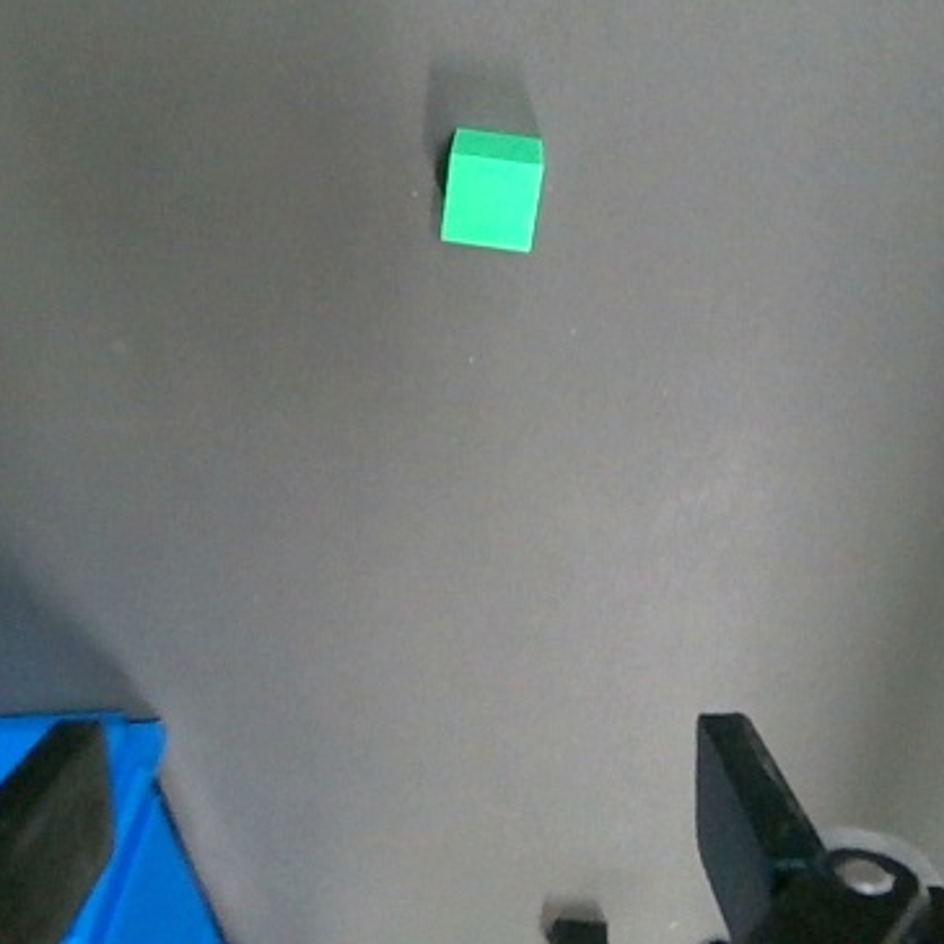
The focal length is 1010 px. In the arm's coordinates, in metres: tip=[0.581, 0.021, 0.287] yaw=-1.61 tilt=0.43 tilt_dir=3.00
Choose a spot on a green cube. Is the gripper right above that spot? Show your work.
Green cube: pixel (494, 188)
Going straight down, the gripper lands at: (471, 228)
Offset right in the picture: about 0.008 m
Offset up in the picture: about 0.016 m
Picture right, in the arm's axes = (cos(yaw), sin(yaw)) = (cos(-1.61), sin(-1.61)) = (-0.039, -0.999)
Picture up, in the arm's axes = (-sin(yaw), cos(yaw)) = (0.999, -0.039)
Move = offset right * picture right + offset up * picture up = 0.008 * (-0.039, -0.999) + 0.016 * (0.999, -0.039) = (0.016, -0.009) m
Target = tip + move = (0.581, 0.021) + (0.016, -0.009) = (0.597, 0.012) m
Length of the move = sqrt(0.016^2 + (-0.009)^2) = 0.018 m
Lined up (within 0.02 m)? 0.018 < 0.02, so yes
